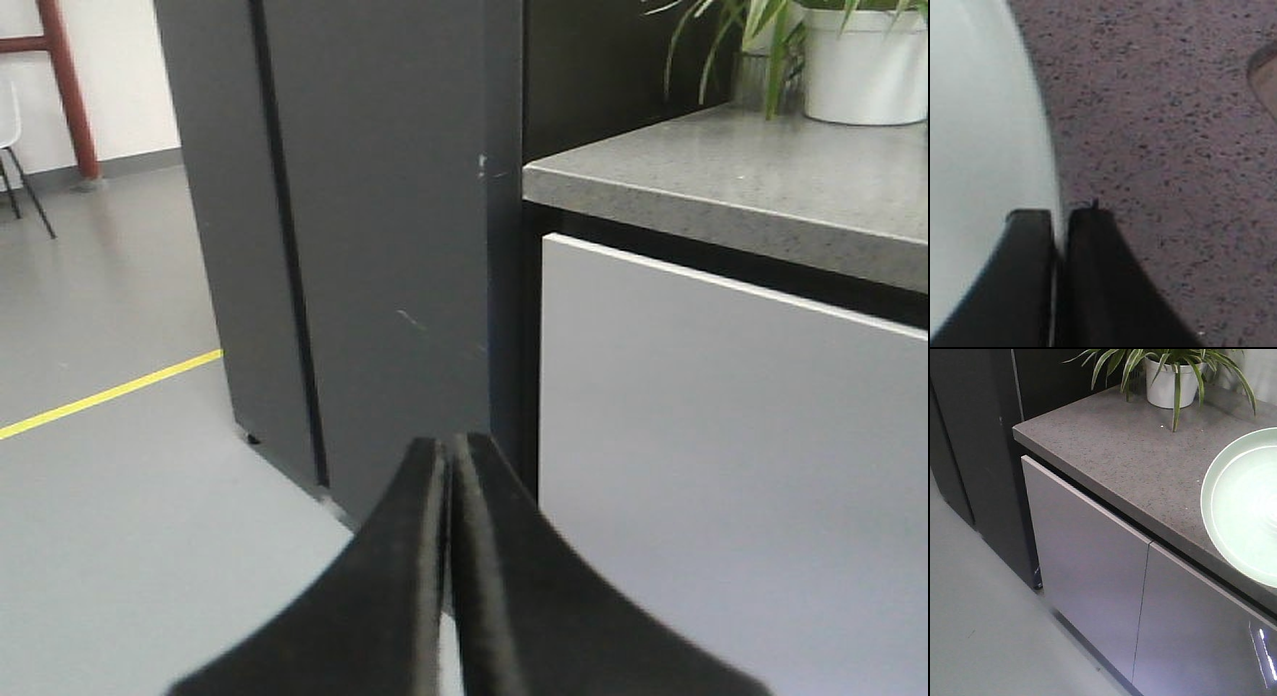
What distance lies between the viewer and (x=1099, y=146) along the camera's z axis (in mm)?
365

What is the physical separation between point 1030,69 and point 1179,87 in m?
0.238

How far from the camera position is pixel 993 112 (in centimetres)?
14.2

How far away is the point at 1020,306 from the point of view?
0.090m

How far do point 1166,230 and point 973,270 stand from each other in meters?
0.208

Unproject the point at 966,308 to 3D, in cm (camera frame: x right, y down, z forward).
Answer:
(-1.5, 1.4, 8.9)

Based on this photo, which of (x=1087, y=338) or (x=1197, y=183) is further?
(x=1197, y=183)

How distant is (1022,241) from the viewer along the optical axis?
4.12 inches

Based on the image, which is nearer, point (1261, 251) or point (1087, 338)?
point (1087, 338)

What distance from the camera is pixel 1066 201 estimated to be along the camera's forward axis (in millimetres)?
358

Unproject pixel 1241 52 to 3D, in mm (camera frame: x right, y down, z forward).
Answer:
(64, -56, 377)

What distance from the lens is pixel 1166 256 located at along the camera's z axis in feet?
1.120

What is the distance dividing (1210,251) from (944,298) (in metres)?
0.209

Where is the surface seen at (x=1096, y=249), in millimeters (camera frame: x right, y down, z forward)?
(-1, 9, 104)

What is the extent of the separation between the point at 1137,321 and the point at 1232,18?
0.316 m

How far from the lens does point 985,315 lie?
0.287ft

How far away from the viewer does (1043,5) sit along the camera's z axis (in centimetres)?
40.2

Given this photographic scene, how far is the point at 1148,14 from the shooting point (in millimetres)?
392

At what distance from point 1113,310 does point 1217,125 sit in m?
0.279

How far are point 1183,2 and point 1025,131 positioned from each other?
10.57 inches
